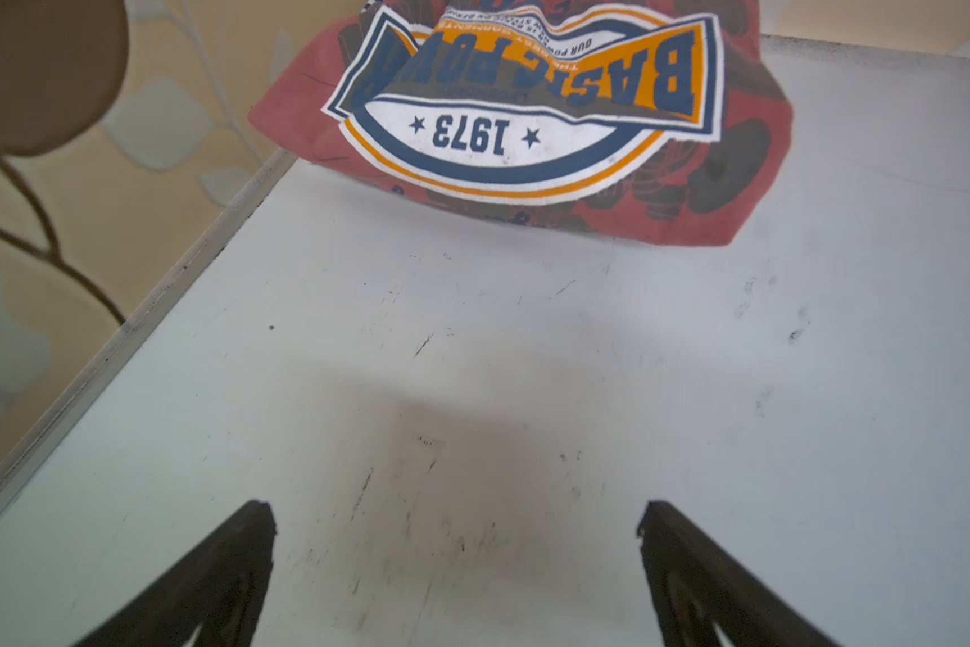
### Should the jaws be shifted right to match up with the upside-down badge @ (481, 136)?
Yep.

### State the up/down offset of the upside-down badge @ (481, 136) from the gripper's pointing line in the gripper's frame. (in centimeters) Count up as positive.
7.8

### Estimate how much forward motion is left before the fingertips draw level with the upside-down badge @ (481, 136). (in centimeters)
11.2

